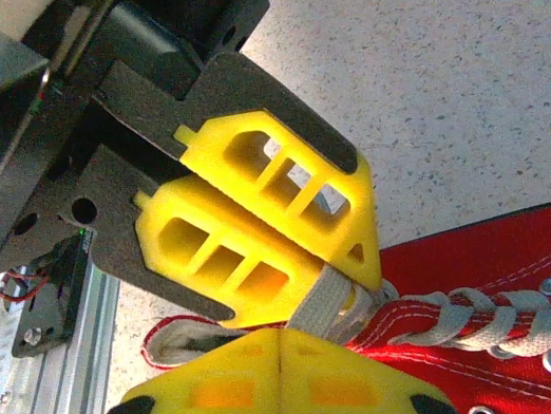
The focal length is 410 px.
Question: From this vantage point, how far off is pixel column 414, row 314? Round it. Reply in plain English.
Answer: 0.12 m, roughly.

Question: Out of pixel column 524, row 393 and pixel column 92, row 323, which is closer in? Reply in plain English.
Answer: The closer one is pixel column 524, row 393.

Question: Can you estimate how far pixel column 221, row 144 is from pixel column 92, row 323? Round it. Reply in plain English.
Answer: My estimate is 0.29 m.

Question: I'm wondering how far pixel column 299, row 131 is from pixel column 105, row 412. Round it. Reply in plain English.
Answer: Close to 0.26 m.

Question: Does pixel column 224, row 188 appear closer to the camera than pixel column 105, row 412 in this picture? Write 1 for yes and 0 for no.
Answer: 1

